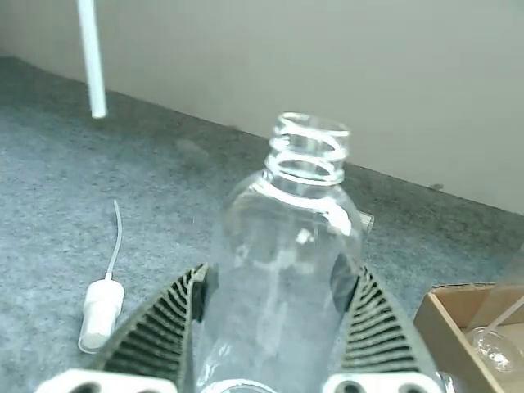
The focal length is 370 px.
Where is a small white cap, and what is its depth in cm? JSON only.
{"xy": [104, 296], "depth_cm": 23.0}
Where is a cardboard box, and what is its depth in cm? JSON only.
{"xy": [455, 351], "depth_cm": 21.3}
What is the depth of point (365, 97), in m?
0.427
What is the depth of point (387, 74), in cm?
40.6
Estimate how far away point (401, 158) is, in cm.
44.4
